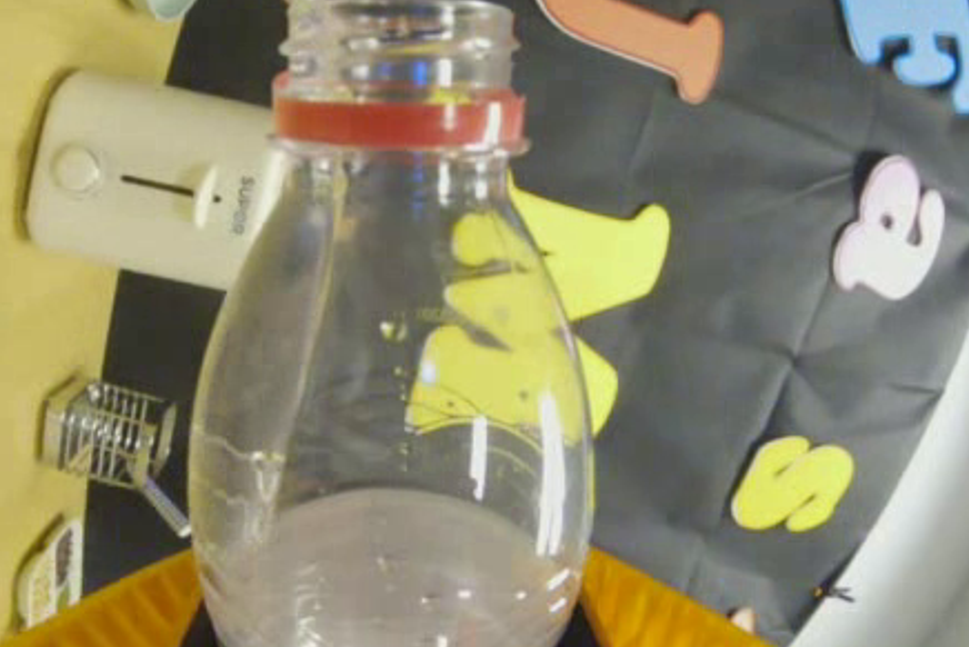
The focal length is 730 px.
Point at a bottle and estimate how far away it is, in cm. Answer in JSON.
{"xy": [394, 503], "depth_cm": 8.8}
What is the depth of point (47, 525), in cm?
61.7
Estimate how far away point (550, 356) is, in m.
0.093
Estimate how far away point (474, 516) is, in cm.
8.8
